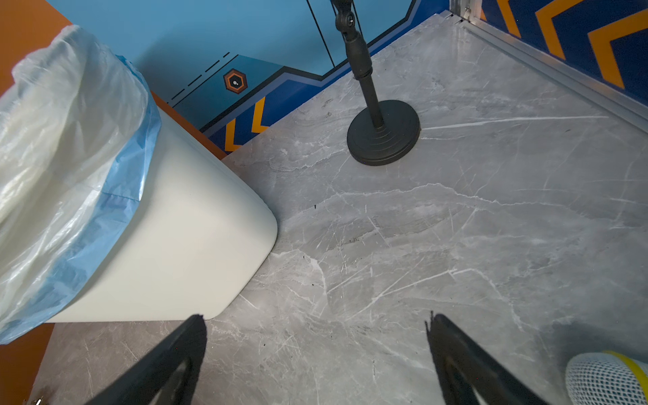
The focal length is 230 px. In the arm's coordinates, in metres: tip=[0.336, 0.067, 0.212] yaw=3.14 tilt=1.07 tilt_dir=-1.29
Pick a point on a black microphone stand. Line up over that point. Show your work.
Black microphone stand: pixel (382, 133)
Where the gripper would land: (397, 334)
Error right in the image ≈ 0.028 m (as if seen from straight overhead; perspective puts the point's pixel left of the landing spot)
Error up in the image ≈ 0.249 m
Image right, in the arm's axes = (cos(yaw), sin(yaw)) = (cos(3.14), sin(3.14)) = (-1.000, 0.002)
Image up, in the arm's axes = (-sin(yaw), cos(yaw)) = (-0.002, -1.000)
Move = error right * image right + error up * image up = 0.028 * (-1.000, 0.002) + 0.249 * (-0.002, -1.000) = (-0.028, -0.249) m
Target = tip + move = (0.336, 0.067) + (-0.028, -0.249) = (0.308, -0.182) m
Length of the move = sqrt((-0.028)^2 + (-0.249)^2) = 0.251 m
Lined up already (within 0.02 m)? 0.251 >= 0.02, so no
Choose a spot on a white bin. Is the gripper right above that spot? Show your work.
White bin: pixel (176, 228)
Where the gripper would land: (397, 334)
Error right in the image ≈ -0.173 m
Error up in the image ≈ 0.088 m
Image right, in the arm's axes = (cos(yaw), sin(yaw)) = (cos(3.14), sin(3.14)) = (-1.000, 0.002)
Image up, in the arm's axes = (-sin(yaw), cos(yaw)) = (-0.002, -1.000)
Move = error right * image right + error up * image up = -0.173 * (-1.000, 0.002) + 0.088 * (-0.002, -1.000) = (0.173, -0.088) m
Target = tip + move = (0.336, 0.067) + (0.173, -0.088) = (0.509, -0.021) m
Length of the move = sqrt(0.173^2 + (-0.088)^2) = 0.194 m
Lined up (within 0.02 m)? 0.194 >= 0.02, so no
